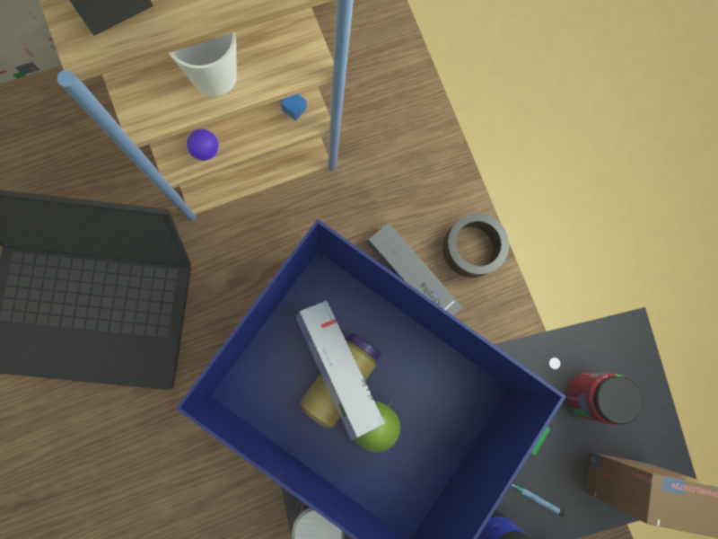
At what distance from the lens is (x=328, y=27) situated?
3.470 ft

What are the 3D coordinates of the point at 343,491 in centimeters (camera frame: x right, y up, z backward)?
(-2.5, -35.4, -94.0)

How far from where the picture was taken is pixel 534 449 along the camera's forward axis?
96.0 cm

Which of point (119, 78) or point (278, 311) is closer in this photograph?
point (119, 78)

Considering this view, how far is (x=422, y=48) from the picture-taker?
1065 mm

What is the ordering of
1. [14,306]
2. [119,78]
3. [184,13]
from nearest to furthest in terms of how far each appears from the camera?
[184,13], [119,78], [14,306]

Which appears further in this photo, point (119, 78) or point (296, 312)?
point (296, 312)

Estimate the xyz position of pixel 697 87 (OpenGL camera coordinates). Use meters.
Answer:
(1.140, 0.611, -1.985)

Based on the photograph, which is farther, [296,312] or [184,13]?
[296,312]

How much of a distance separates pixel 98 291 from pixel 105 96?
0.337m

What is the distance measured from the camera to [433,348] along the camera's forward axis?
0.984 meters

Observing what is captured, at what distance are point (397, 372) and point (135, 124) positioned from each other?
55.4cm

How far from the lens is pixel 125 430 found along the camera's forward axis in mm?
934

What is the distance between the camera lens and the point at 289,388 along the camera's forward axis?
3.142 feet

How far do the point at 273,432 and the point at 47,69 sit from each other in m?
0.725

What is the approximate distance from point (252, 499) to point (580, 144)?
1.541 metres

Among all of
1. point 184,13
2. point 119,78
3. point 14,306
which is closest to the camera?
point 184,13

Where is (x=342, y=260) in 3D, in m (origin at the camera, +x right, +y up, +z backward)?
(-0.026, 0.013, -0.921)

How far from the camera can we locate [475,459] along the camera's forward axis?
0.908m

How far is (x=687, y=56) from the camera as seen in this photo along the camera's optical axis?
78.70 inches

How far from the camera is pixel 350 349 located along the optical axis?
2.999ft

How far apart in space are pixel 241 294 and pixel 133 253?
18.1 cm

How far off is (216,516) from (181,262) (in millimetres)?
404
